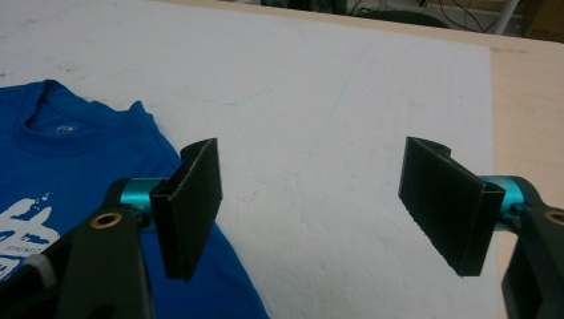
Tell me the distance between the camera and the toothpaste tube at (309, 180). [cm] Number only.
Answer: Not in view.
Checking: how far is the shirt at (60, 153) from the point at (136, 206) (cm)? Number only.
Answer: 19.8
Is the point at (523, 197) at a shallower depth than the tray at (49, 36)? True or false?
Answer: Not in view.
